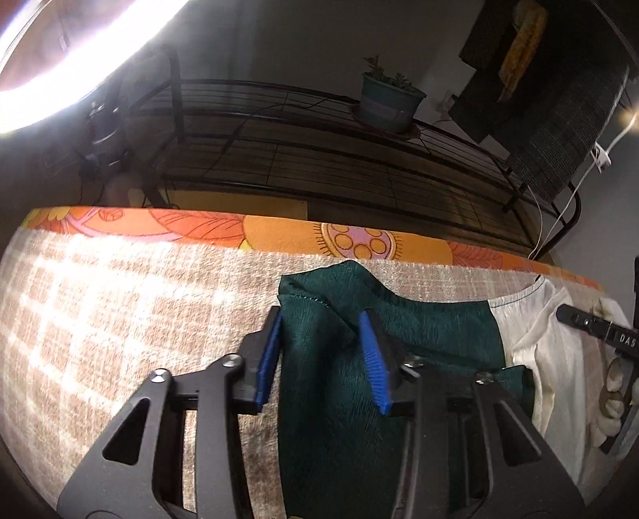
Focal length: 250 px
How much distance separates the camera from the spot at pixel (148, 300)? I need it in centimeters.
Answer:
Estimated at 10.9 cm.
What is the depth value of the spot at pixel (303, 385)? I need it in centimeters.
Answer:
Close to 9.6 cm.
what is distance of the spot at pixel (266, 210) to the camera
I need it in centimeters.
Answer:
Looks like 44.6 cm.
